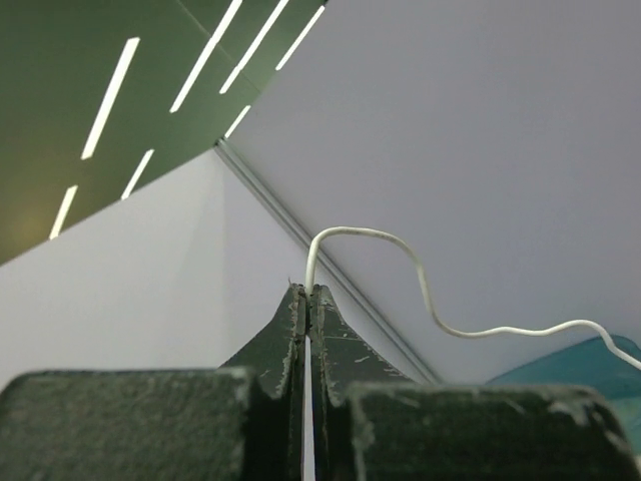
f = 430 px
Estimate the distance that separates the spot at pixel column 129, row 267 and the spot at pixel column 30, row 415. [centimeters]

82.9 centimeters

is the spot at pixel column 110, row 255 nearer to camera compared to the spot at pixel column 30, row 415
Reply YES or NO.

NO

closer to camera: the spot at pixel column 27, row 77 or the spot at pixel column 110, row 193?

the spot at pixel column 27, row 77

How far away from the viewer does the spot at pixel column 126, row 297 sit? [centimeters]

76.2 centimeters

